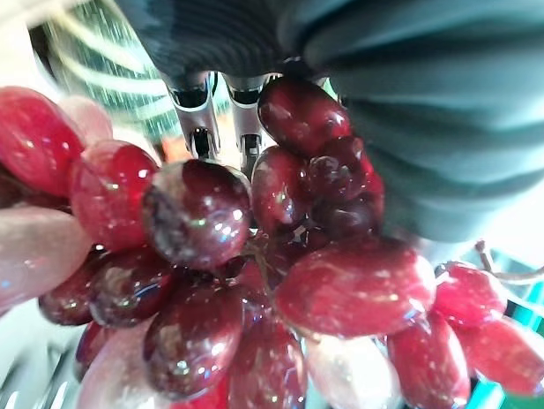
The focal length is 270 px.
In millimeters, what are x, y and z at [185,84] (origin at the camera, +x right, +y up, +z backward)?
(-29, 40, -95)

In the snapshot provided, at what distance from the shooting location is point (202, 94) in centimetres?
10.2

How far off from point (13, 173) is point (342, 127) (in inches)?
3.98

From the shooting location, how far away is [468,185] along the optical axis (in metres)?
0.052

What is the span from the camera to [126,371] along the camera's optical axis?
0.245ft

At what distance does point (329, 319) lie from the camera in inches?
2.61

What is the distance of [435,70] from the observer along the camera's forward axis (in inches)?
1.69

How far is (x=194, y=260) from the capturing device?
0.251 ft

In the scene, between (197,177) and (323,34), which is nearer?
(323,34)

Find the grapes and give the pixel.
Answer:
[249,275]

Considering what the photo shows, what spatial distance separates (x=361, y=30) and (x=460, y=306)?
86 millimetres

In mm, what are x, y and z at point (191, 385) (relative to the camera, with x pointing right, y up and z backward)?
(-21, -47, -70)

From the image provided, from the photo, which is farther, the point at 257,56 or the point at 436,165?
the point at 257,56

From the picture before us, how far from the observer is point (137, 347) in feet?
0.250

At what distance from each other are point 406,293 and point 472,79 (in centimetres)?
4.4

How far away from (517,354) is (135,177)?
0.425 feet

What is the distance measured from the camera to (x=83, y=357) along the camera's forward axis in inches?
3.69
